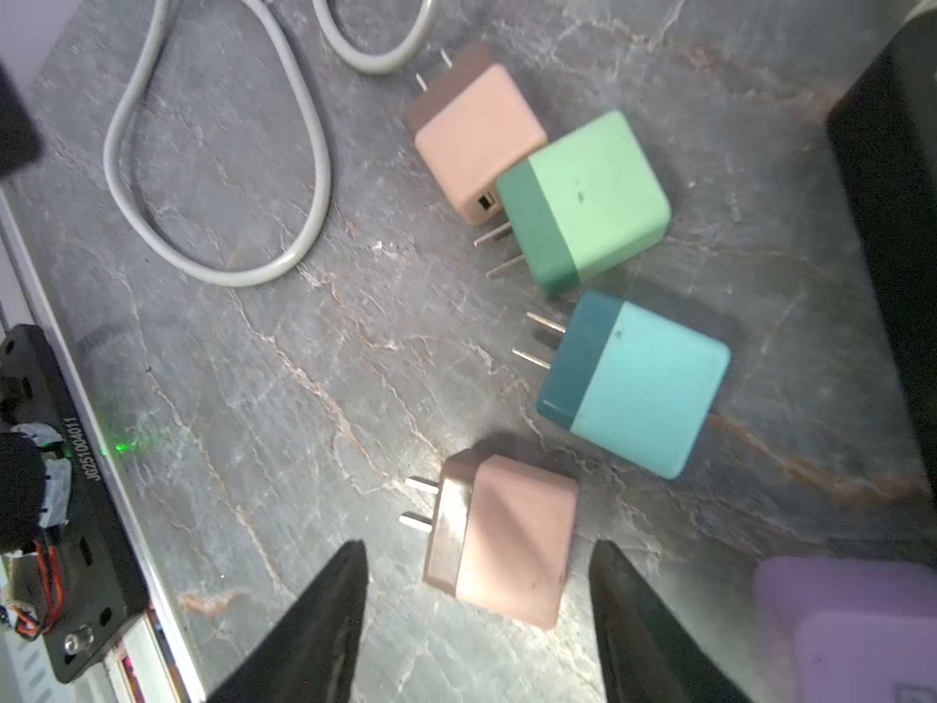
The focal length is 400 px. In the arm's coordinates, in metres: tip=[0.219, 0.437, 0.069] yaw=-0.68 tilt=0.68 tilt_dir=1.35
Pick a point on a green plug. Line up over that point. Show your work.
Green plug: at (584, 198)
Where the gripper would land: (506, 522)
Gap right in the image ≈ 0.028 m
Gap up in the image ≈ 0.094 m
Image right, in the arm's axes = (cos(yaw), sin(yaw)) = (cos(-0.68), sin(-0.68)) = (0.778, -0.629)
Image up, in the arm's axes = (-sin(yaw), cos(yaw)) = (0.629, 0.778)
Move = gap right × image right + gap up × image up = 0.028 × (0.778, -0.629) + 0.094 × (0.629, 0.778) = (0.081, 0.056) m
Goal = tip + move = (0.219, 0.437) + (0.081, 0.056) = (0.300, 0.493) m
Distance to move = √(0.081² + 0.056²) = 0.098 m
Lined up before the move (within 0.02 m)? 0.098 ≥ 0.02, so no
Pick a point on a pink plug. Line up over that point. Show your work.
Pink plug: at (508, 542)
Where the gripper would land: (506, 522)
Gap right in the image ≈ 0.001 m
Gap up in the image ≈ -0.006 m
Image right, in the arm's axes = (cos(yaw), sin(yaw)) = (cos(-0.68), sin(-0.68)) = (0.778, -0.629)
Image up, in the arm's axes = (-sin(yaw), cos(yaw)) = (0.629, 0.778)
Move = gap right × image right + gap up × image up = 0.001 × (0.778, -0.629) + (-0.006) × (0.629, 0.778) = (-0.003, -0.005) m
Goal = tip + move = (0.219, 0.437) + (-0.003, -0.005) = (0.216, 0.432) m
Distance to move = √((-0.003)² + (-0.005)²) = 0.006 m
Lined up before the move (within 0.02 m)? 0.006 < 0.02, so yes
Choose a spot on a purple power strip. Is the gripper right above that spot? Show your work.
Purple power strip: at (882, 627)
Where the gripper would land: (506, 522)
Gap right in the image ≈ 0.090 m
Gap up in the image ≈ -0.012 m
Image right, in the arm's axes = (cos(yaw), sin(yaw)) = (cos(-0.68), sin(-0.68)) = (0.778, -0.629)
Image up, in the arm's axes = (-sin(yaw), cos(yaw)) = (0.629, 0.778)
Move = gap right × image right + gap up × image up = 0.090 × (0.778, -0.629) + (-0.012) × (0.629, 0.778) = (0.062, -0.066) m
Goal = tip + move = (0.219, 0.437) + (0.062, -0.066) = (0.281, 0.371) m
Distance to move = √(0.062² + (-0.066)²) = 0.091 m
Lined up (within 0.02 m)? 0.091 ≥ 0.02, so no
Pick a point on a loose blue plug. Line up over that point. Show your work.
Loose blue plug: at (638, 384)
Where the gripper would land: (506, 522)
Gap right in the image ≈ 0.041 m
Gap up in the image ≈ 0.040 m
Image right, in the arm's axes = (cos(yaw), sin(yaw)) = (cos(-0.68), sin(-0.68)) = (0.778, -0.629)
Image up, in the arm's axes = (-sin(yaw), cos(yaw)) = (0.629, 0.778)
Move = gap right × image right + gap up × image up = 0.041 × (0.778, -0.629) + 0.040 × (0.629, 0.778) = (0.057, 0.005) m
Goal = tip + move = (0.219, 0.437) + (0.057, 0.005) = (0.276, 0.442) m
Distance to move = √(0.057² + 0.005²) = 0.057 m
Lined up before the move (within 0.02 m)? 0.057 ≥ 0.02, so no
